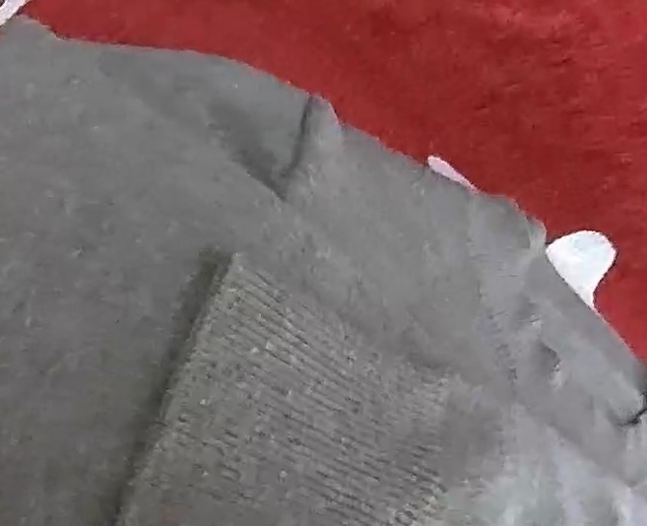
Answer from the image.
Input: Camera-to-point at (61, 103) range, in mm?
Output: ~142mm.
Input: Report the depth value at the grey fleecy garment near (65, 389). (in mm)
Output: ~116mm.
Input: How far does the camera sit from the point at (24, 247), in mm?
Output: ~124mm.
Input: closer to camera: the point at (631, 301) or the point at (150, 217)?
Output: The point at (150, 217).
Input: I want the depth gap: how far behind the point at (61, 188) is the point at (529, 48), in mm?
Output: ~61mm.
